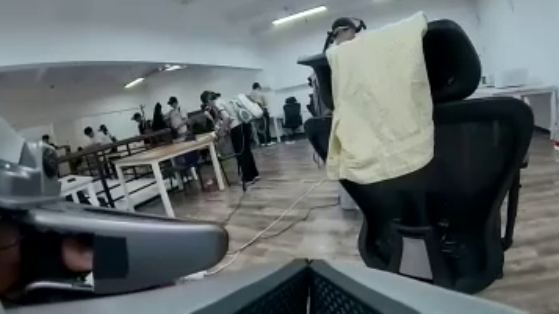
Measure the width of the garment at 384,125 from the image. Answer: 13 centimeters
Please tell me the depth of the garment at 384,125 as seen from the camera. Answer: 28 centimeters
